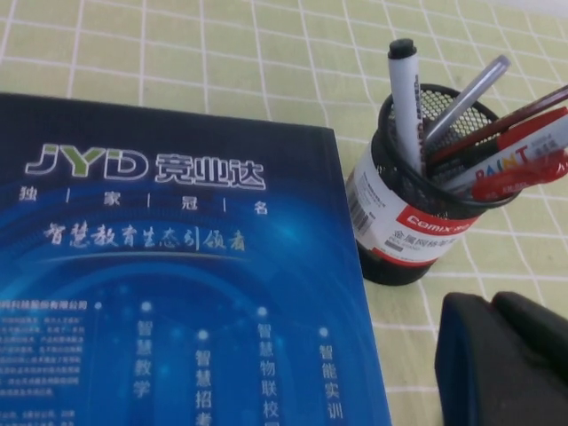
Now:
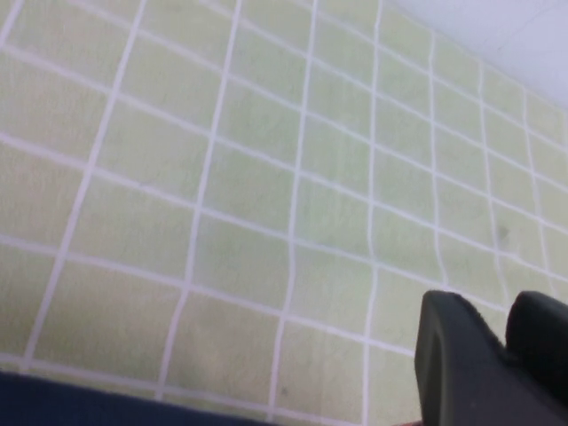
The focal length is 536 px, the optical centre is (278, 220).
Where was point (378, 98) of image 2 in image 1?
[353, 21]
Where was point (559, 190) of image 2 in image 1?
[498, 49]
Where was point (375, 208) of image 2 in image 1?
[368, 79]
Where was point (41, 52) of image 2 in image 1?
[163, 37]
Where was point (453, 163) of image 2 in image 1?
hidden
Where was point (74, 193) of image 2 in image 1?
[203, 96]
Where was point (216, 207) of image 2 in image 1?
[274, 92]
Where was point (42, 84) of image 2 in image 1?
[170, 51]
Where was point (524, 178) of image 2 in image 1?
[469, 46]
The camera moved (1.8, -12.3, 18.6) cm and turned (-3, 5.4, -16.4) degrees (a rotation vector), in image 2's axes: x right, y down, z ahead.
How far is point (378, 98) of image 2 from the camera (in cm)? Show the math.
In image 1: (353, 21)
Lens distortion: small
Without the rotation = (353, 21) rotated by (3, -5.4, 16.4) degrees = (361, 14)
Parallax in y = 14 - 98 = -84 px
Pixels from centre = 14 - 220 = -206 px
Depth = (focal length * move down - pixels from centre * move ahead) / parallax = (536 * (-12.3) - (-206) * 18.6) / (-84) = (-6592.8 - (-3831.6)) / (-84) = -2761.2 / (-84) = 32.9 cm
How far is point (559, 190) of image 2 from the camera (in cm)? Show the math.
In image 1: (498, 49)
Lens distortion: small
Without the rotation = (498, 49) rotated by (3, -5.4, 16.4) degrees = (486, 86)
Parallax in y = 86 - 190 = -104 px
Pixels from centre = 86 - 220 = -134 px
Depth = (focal length * move down - pixels from centre * move ahead) / parallax = (536 * (-12.3) - (-134) * 18.6) / (-104) = (-6592.8 - (-2492.4)) / (-104) = -4100.4 / (-104) = 39.4 cm
